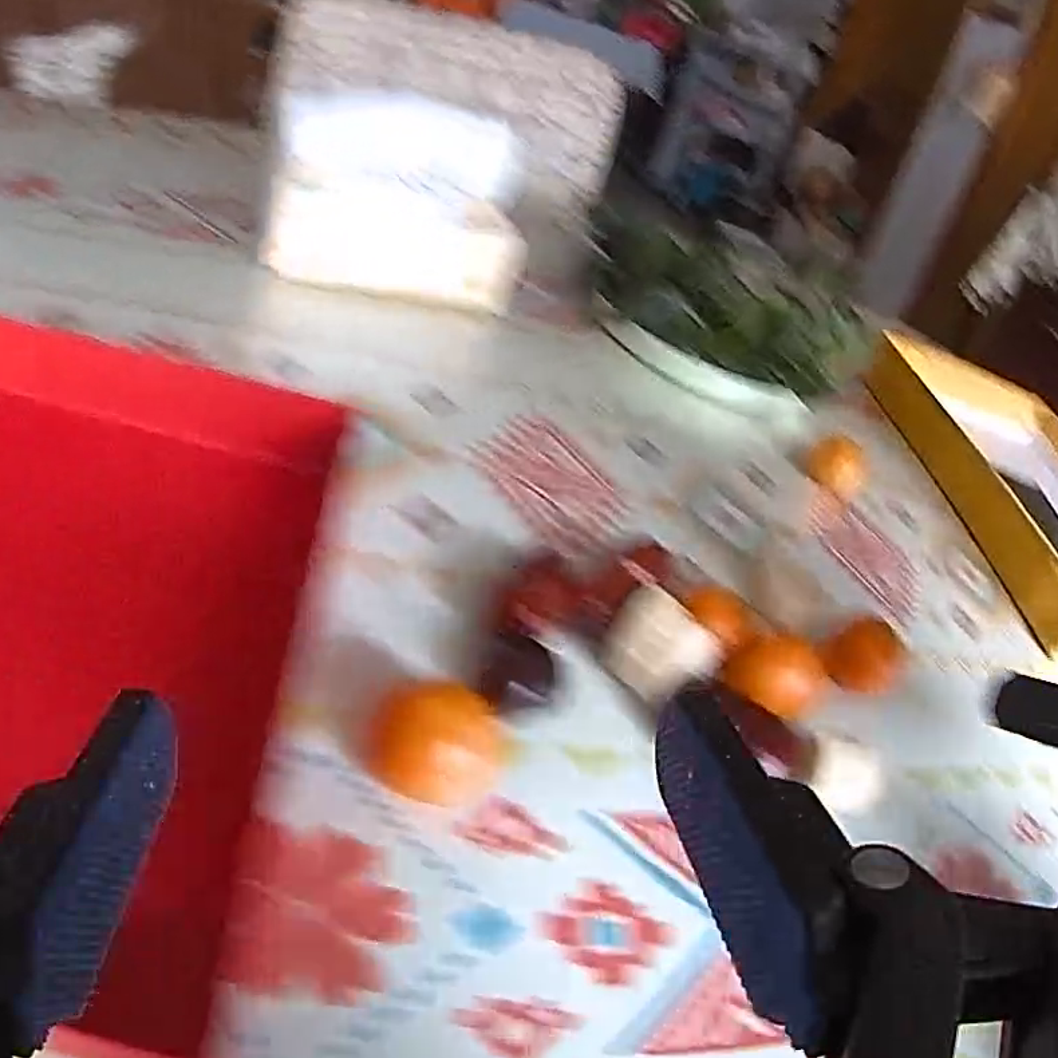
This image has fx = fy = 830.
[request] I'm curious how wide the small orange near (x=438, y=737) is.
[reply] 3.6 cm
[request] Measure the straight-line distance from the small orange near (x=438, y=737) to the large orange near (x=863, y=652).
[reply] 19.4 cm
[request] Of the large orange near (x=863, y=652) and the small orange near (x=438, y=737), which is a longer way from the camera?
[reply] the large orange
